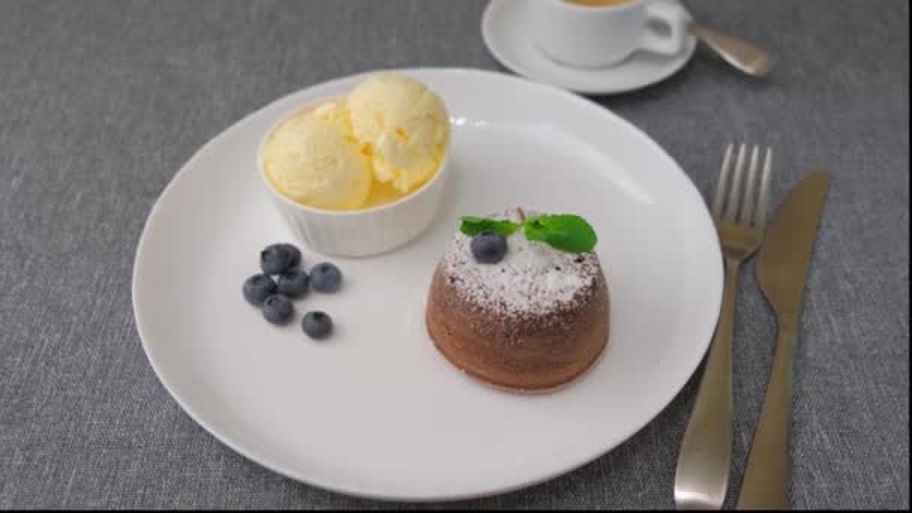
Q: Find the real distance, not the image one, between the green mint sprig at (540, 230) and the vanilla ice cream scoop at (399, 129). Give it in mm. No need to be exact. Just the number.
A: 88
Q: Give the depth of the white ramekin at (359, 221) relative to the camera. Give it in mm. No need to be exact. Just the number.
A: 557
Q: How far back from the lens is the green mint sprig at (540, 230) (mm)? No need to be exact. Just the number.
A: 513
